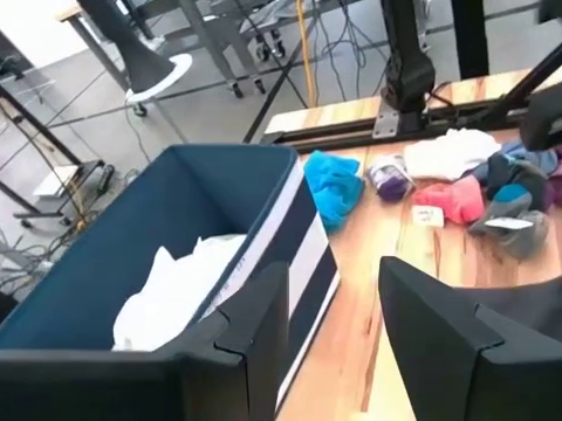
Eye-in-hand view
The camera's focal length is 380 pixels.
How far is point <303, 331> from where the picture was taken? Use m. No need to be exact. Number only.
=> 0.53
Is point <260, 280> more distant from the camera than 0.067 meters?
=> Yes.
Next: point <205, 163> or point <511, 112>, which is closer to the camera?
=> point <205, 163>
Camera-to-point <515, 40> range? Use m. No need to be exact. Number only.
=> 2.06
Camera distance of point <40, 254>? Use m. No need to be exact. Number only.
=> 2.37
